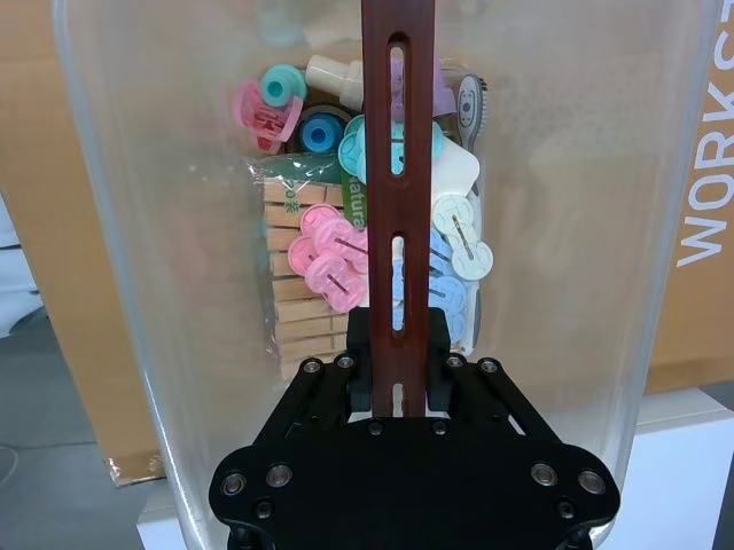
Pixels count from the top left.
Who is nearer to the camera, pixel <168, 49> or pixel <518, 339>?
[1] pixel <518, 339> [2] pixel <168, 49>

2

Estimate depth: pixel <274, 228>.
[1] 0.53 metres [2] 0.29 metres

2

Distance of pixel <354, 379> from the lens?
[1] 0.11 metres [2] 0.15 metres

2

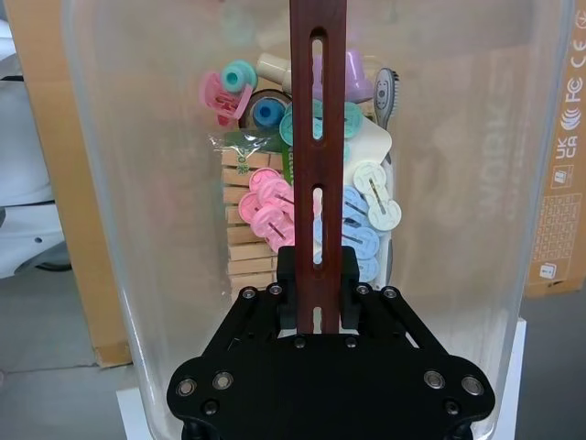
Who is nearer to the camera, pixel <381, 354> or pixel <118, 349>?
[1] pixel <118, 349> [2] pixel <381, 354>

2

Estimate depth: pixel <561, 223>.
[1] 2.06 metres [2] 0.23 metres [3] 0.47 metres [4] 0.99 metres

3

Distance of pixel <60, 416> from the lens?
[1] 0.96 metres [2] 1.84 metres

1

